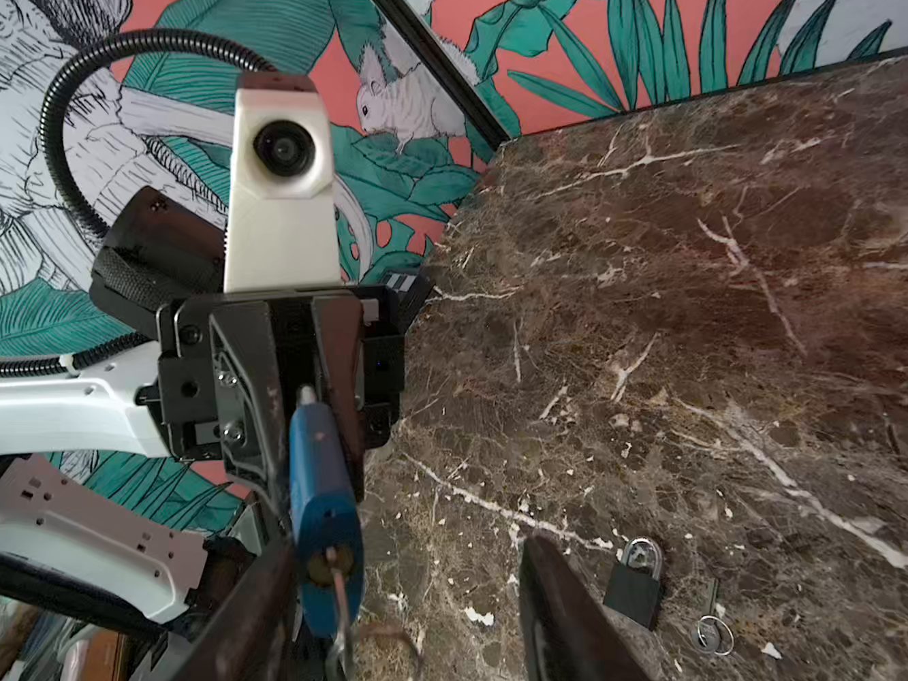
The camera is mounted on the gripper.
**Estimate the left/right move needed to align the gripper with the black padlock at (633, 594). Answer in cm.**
15.4 centimetres right.

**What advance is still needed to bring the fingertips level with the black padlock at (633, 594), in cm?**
12.4 centimetres.

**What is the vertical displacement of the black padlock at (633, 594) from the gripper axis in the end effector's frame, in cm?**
21.1 centimetres down.

